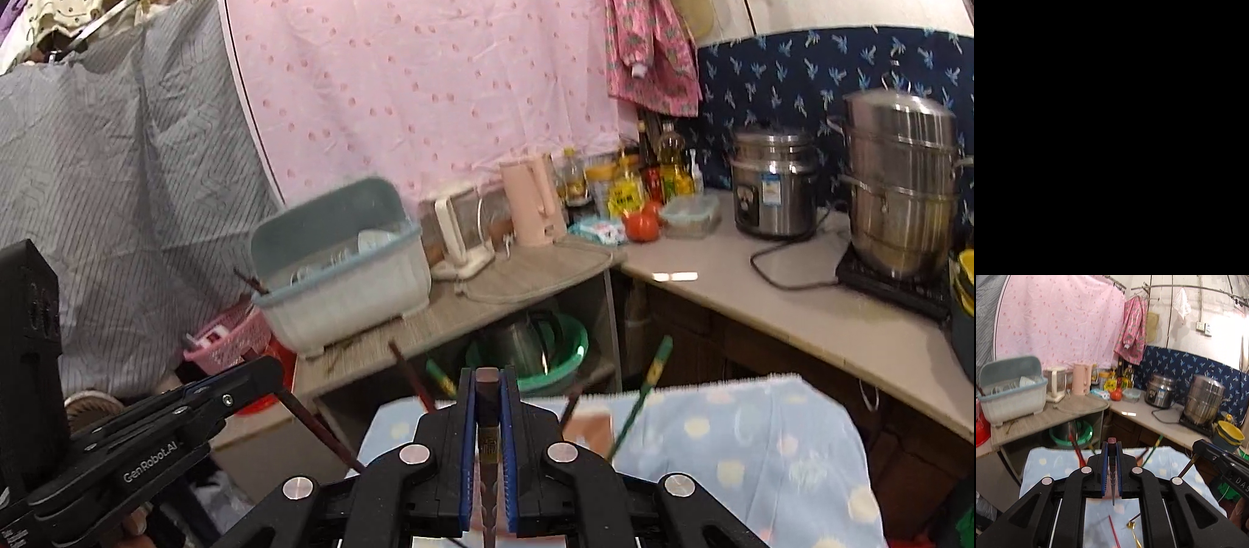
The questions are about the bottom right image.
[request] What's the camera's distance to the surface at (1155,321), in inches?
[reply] 44.4
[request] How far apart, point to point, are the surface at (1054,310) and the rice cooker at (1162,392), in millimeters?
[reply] 1033
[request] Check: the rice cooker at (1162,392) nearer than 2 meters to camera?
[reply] Yes
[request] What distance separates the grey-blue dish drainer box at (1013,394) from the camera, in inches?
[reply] 18.8
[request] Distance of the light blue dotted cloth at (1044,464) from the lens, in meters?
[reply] 0.430
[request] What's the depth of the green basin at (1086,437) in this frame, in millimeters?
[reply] 920
